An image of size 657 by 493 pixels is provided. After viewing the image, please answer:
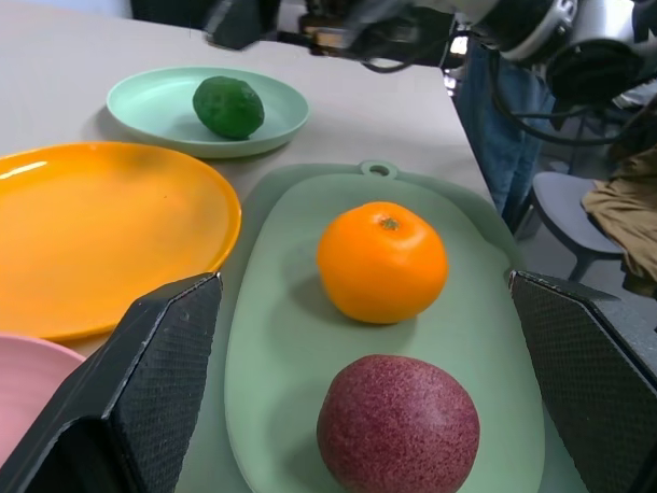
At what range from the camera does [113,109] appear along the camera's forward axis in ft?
1.30

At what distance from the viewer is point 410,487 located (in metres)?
0.15

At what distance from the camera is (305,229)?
312 mm

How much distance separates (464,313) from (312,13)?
0.21 metres

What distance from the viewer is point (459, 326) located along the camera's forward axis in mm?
259

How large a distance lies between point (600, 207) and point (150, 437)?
1149 mm

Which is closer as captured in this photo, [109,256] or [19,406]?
[19,406]

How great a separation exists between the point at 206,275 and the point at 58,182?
11.25 inches

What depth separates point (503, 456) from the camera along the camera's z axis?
0.646ft

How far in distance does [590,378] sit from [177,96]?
49.0 cm

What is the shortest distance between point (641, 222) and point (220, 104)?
38.84 inches

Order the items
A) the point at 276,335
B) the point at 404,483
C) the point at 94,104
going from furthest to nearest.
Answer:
1. the point at 94,104
2. the point at 276,335
3. the point at 404,483

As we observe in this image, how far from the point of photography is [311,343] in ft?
0.77

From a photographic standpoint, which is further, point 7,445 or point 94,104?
point 94,104

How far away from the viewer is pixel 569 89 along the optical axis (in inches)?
12.39

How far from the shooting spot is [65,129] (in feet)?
1.28

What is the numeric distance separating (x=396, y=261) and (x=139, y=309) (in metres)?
0.16

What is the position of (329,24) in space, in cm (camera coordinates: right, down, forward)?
(0.0, -13.8, 26.4)

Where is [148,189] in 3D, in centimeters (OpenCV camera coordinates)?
(-13.7, -4.3, 32.4)

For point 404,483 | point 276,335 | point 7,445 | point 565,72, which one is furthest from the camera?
point 565,72

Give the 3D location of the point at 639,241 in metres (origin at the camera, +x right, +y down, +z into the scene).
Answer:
(0.674, -0.010, 0.917)

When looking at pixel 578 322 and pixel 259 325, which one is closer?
pixel 578 322

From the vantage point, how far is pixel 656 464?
0.06 metres
